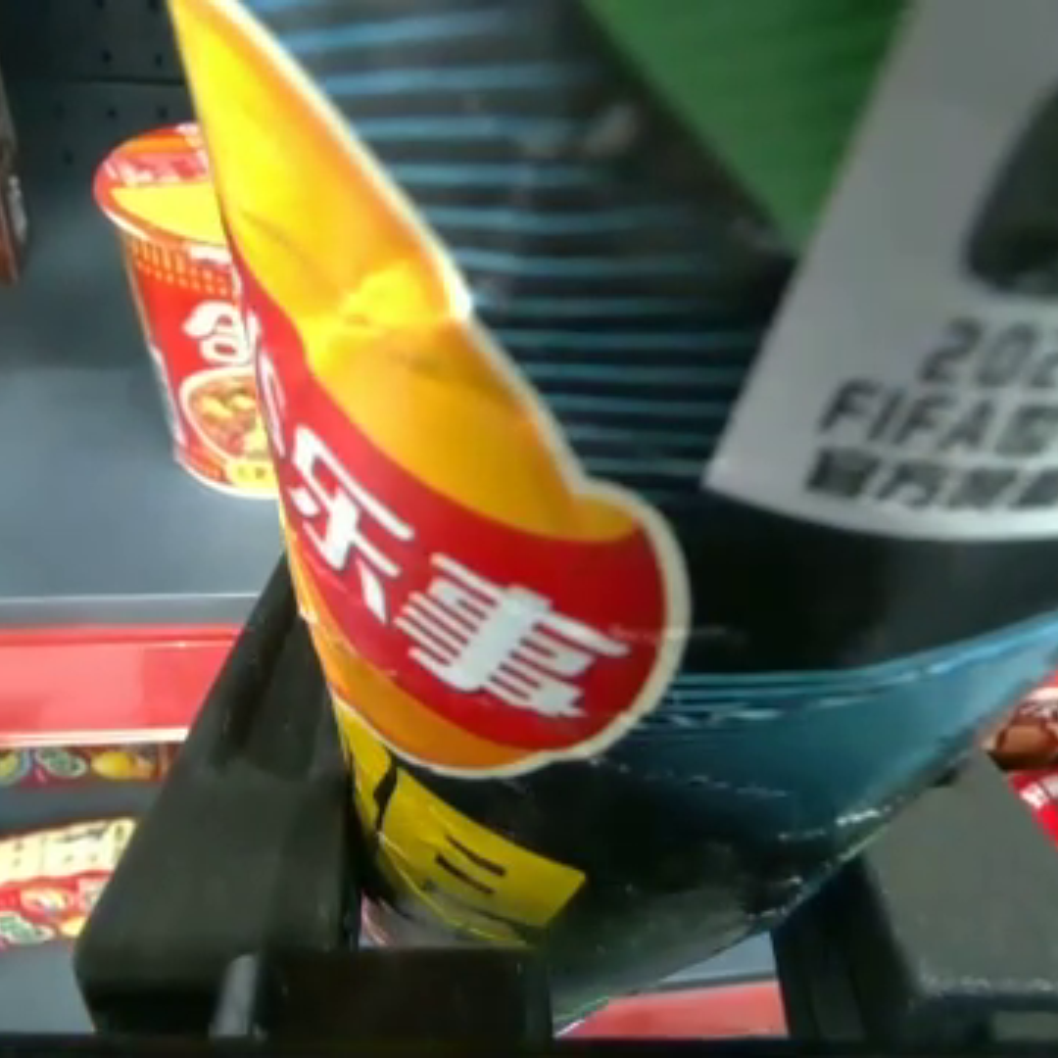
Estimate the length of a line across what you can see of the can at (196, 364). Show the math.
Real size: about 12.0 cm
Edge pixels: (140, 137), (229, 493)
Size in the image = sqrt((229 - 140)^2 + (493 - 137)^2) = 367 px
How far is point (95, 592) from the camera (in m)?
0.313
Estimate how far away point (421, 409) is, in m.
0.043
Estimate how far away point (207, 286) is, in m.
0.278
